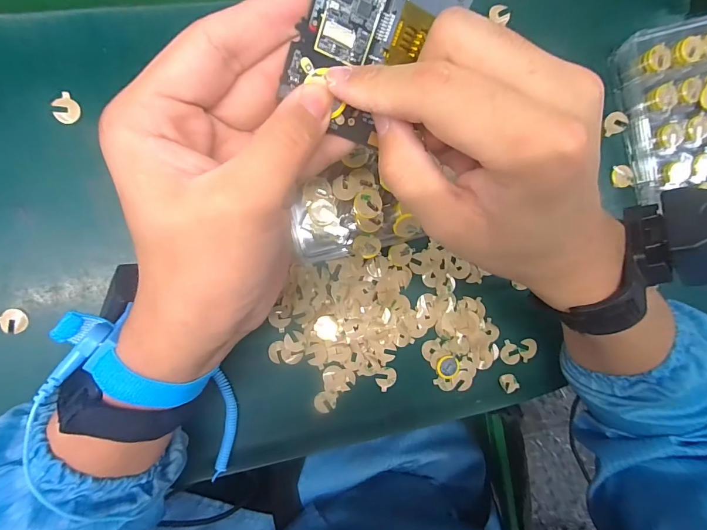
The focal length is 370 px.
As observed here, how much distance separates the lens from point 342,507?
0.365 meters

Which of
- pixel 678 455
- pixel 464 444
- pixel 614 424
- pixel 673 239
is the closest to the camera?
pixel 673 239

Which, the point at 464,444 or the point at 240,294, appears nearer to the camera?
the point at 240,294

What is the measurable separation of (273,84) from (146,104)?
0.169 ft

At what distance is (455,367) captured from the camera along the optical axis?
12.43 inches

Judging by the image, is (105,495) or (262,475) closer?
(105,495)

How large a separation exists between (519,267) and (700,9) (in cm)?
35.0

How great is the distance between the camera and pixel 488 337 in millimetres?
320

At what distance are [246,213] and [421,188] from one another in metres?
0.075

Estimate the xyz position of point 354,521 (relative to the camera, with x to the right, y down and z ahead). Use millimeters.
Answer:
(1, 243, 339)

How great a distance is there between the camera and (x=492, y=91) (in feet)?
0.428

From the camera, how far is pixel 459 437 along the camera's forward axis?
0.462 metres

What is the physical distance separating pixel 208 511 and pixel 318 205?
0.391 metres

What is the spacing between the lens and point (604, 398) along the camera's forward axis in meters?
0.272

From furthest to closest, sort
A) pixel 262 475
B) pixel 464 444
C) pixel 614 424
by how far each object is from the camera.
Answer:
pixel 464 444 → pixel 262 475 → pixel 614 424

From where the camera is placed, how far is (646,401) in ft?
0.825

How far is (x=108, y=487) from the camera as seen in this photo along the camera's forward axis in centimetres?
20.0

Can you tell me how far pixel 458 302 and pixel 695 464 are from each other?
0.194 m

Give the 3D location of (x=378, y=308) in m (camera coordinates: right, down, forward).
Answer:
(0.021, 0.036, 0.303)

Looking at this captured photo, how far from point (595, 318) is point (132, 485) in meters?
0.283

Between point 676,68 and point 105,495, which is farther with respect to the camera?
point 676,68

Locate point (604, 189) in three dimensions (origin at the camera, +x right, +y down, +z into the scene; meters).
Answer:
(0.231, -0.069, 0.348)

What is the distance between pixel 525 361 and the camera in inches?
12.79
